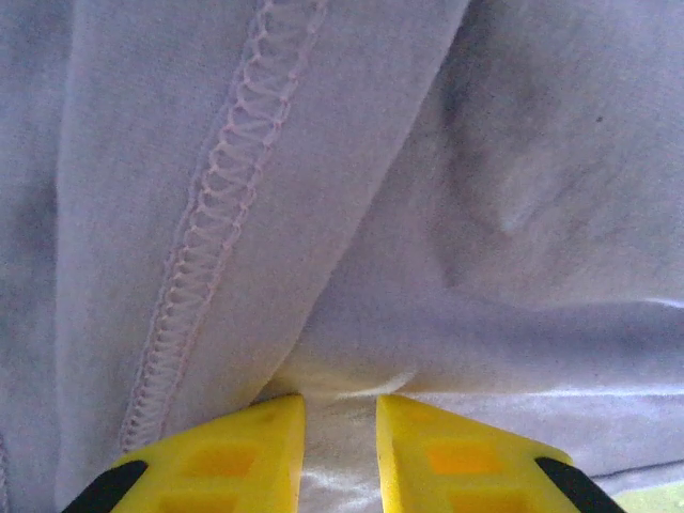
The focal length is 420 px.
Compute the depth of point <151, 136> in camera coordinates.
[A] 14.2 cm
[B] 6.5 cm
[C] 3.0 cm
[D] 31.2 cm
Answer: [B]
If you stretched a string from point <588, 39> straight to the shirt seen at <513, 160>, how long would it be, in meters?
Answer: 0.021 m.
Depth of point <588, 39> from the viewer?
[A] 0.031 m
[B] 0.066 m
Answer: [B]
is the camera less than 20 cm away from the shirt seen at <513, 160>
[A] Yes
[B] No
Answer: [A]
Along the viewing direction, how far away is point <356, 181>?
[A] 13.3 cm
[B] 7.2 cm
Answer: [B]
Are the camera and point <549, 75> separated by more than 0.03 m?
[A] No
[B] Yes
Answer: [B]
